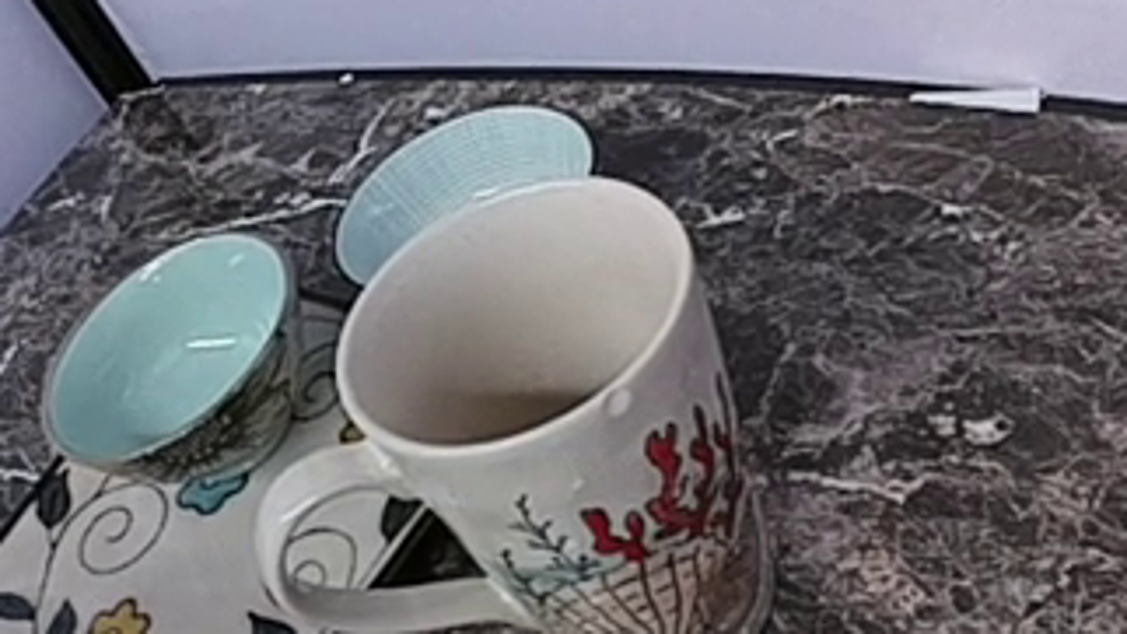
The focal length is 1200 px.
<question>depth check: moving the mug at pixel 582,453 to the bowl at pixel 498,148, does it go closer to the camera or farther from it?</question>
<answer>farther</answer>
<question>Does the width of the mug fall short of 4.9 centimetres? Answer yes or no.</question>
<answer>no</answer>
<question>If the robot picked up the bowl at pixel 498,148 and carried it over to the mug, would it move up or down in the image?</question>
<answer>down</answer>
